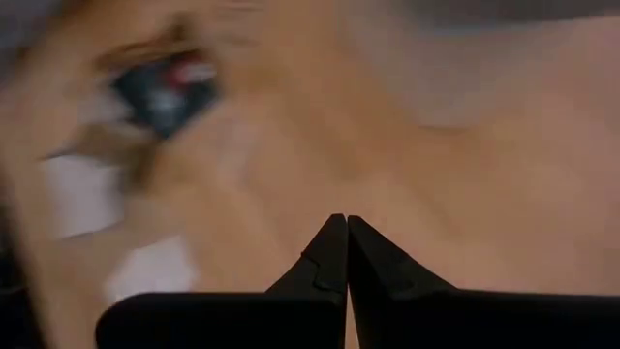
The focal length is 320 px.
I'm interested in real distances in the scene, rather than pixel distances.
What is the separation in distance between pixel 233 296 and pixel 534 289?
0.310m

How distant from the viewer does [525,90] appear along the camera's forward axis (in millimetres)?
307

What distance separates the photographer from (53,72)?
40.6 cm

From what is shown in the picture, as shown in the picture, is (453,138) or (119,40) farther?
(119,40)

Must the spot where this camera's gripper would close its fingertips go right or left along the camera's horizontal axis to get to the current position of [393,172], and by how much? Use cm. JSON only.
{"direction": "right", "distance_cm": 6.9}

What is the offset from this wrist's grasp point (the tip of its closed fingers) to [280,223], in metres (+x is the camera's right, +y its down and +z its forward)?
(-0.042, 0.028, 0.201)

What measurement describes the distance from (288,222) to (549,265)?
0.761 feet

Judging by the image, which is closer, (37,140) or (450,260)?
(450,260)

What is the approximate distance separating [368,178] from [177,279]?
213 mm

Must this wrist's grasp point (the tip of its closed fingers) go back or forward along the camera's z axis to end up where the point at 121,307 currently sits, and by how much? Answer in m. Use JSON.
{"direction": "back", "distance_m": 0.072}

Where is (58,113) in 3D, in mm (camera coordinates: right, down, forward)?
(-315, -77, 387)

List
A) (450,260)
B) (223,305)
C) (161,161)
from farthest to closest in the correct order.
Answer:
(161,161) > (450,260) > (223,305)

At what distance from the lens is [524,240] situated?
0.897 ft

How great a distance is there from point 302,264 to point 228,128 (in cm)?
29.9

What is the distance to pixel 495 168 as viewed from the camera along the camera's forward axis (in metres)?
0.293

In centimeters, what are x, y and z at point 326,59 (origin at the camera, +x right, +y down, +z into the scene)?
(1.7, -13.0, 35.0)

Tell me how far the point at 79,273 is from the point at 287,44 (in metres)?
0.336

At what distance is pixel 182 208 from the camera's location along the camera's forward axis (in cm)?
32.9

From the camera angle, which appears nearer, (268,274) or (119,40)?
(268,274)

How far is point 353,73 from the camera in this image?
341 mm

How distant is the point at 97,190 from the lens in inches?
13.40

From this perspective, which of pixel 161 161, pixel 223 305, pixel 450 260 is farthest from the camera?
pixel 161 161

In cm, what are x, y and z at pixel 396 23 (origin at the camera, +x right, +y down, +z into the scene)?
(9.4, -16.9, 34.9)

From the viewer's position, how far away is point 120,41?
40.3 cm

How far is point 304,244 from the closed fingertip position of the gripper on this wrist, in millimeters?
199

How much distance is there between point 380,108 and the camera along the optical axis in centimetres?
32.6

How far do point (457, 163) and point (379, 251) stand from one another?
25.6 centimetres
